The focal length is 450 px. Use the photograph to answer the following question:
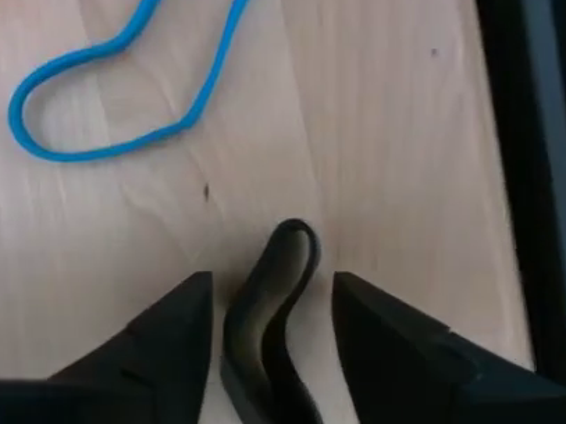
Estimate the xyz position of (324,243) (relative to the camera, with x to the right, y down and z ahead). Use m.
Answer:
(0.010, 0.008, 0.116)

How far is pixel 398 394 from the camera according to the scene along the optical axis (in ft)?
0.25

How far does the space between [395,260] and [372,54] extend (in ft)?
0.17

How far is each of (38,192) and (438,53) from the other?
0.10 metres

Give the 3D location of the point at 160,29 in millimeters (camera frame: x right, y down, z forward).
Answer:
(-30, -44, 106)

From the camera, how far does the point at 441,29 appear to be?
4.63 inches

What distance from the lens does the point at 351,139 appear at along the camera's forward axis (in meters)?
0.12

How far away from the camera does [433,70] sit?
0.387 feet

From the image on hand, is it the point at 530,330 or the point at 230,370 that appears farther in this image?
the point at 530,330

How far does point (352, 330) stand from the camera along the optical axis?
9.3cm

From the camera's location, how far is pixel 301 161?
114 millimetres

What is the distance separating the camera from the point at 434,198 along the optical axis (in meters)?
0.12

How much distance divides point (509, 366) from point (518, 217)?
0.07m

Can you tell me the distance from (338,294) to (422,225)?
3.3cm

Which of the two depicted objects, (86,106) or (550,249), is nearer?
(86,106)

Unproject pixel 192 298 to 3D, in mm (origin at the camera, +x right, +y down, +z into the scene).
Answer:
(-18, 17, 86)

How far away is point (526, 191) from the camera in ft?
0.41

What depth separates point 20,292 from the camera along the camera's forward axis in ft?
0.34

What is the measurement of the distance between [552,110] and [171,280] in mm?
104

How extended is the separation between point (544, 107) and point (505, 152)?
13 millimetres
